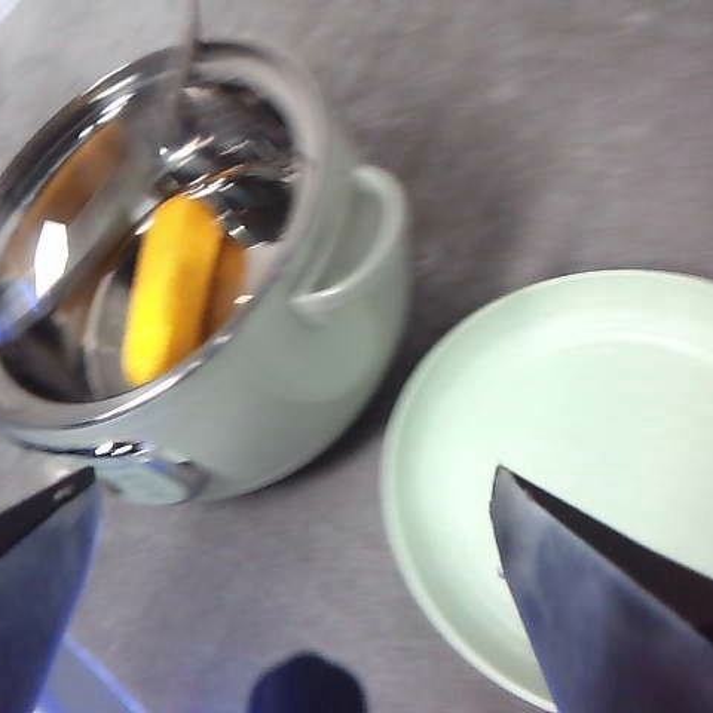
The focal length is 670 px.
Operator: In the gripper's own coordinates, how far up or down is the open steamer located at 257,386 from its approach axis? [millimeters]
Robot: down by 51 mm
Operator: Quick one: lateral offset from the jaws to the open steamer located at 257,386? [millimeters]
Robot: left by 17 mm
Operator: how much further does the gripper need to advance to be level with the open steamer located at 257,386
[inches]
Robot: 6.3 in
